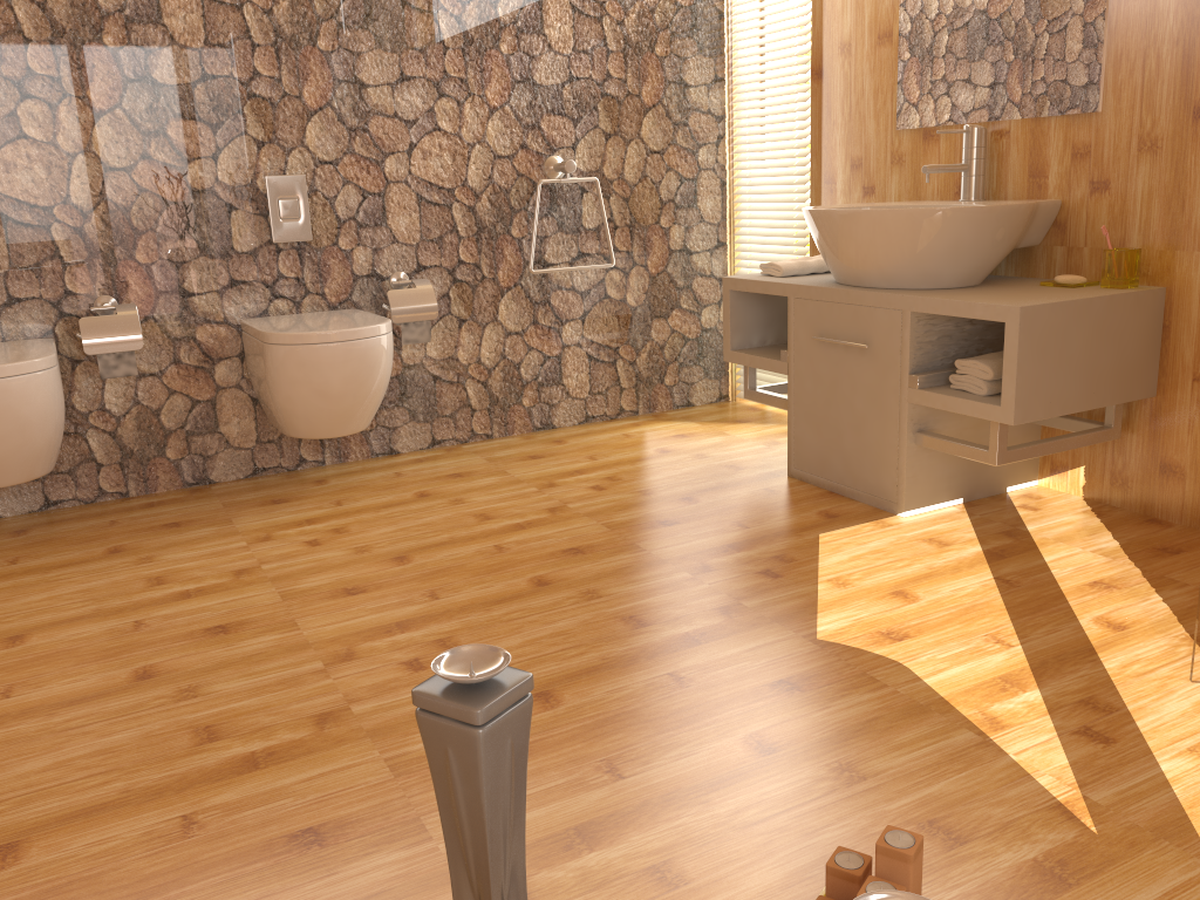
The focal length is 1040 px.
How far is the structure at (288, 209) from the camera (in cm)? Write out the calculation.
Edges: (285, 175), (293, 242)
Actual size ≈ 20.6 cm
Apparent size = √((293 − 285)² + (242 − 175)²) = 67 px
Depth = focal length × actual size ÷ apparent size = 1040 × 20.6 ÷ 67 = 319.8 cm
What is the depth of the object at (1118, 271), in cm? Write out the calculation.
Edges: (1102, 268), (1139, 268)
Actual size ≈ 8.7 cm
Apparent size = 1139 − 1102 = 37 px
Depth = focal length × actual size ÷ apparent size = 1040 × 8.7 ÷ 37 = 244.5 cm
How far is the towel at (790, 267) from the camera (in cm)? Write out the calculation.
Edges: (760, 270), (826, 263)
Actual size ≈ 20.6 cm
Apparent size = √((826 − 760)² + (270 − 263)²) = 66 px
Depth = focal length × actual size ÷ apparent size = 1040 × 20.6 ÷ 66 = 324.6 cm
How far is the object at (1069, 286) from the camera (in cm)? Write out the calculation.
Edges: (1039, 283), (1099, 283)
Actual size ≈ 15.0 cm
Apparent size = 1099 − 1039 = 60 px
Depth = focal length × actual size ÷ apparent size = 1040 × 15.0 ÷ 60 = 260.0 cm
